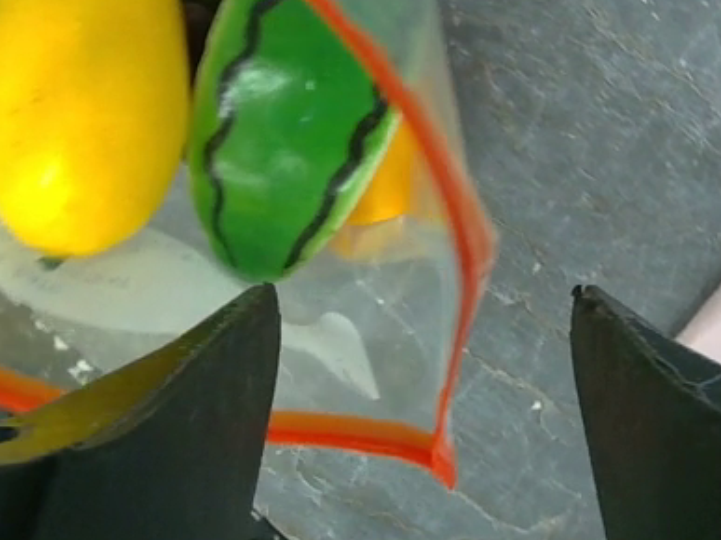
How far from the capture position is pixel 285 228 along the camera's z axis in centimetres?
23.8

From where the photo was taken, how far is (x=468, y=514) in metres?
0.421

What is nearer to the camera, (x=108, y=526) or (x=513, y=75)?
(x=108, y=526)

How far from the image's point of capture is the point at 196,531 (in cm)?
10.3

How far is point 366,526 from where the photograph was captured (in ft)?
1.377

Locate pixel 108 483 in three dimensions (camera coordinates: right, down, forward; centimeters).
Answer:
(-2.5, 2.1, 7.6)

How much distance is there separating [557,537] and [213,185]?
1.024ft

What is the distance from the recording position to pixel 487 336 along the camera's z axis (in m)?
0.397

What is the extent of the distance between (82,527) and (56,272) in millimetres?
162

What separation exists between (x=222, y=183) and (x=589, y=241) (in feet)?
0.759

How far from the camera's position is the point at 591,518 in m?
0.425

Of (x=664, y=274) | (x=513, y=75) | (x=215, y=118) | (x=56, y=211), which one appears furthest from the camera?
(x=664, y=274)

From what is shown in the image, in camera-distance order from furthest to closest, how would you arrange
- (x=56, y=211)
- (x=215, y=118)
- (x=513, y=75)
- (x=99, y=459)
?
(x=513, y=75)
(x=215, y=118)
(x=56, y=211)
(x=99, y=459)

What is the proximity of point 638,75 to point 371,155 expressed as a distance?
8.20 inches

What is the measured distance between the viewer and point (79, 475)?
2.76 inches

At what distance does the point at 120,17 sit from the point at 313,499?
29.1 cm

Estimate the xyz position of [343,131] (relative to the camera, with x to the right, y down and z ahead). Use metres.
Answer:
(-0.005, -0.043, 0.226)

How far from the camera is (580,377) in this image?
0.140 metres

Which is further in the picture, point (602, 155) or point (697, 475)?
point (602, 155)

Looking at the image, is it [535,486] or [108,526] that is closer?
[108,526]

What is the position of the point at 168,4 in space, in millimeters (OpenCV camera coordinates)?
(-57, -79, 216)

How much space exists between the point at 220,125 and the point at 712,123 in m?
0.283

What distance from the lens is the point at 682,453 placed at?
0.084 m
